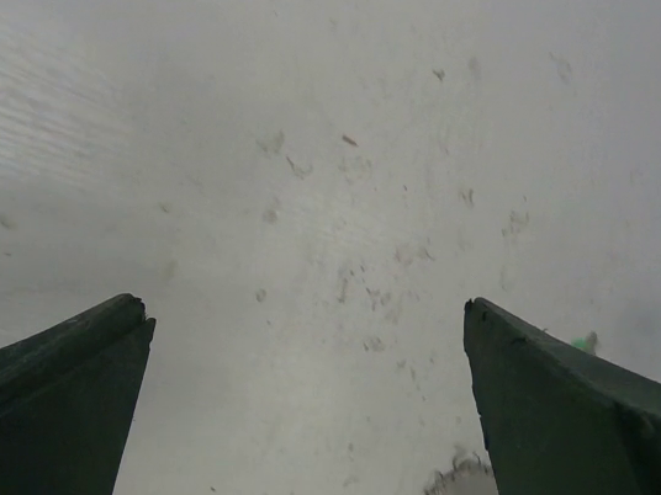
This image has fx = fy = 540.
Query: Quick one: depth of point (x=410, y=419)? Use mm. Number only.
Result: 406
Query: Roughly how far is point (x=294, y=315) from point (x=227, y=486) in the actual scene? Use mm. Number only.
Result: 109
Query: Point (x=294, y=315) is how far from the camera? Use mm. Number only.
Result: 328
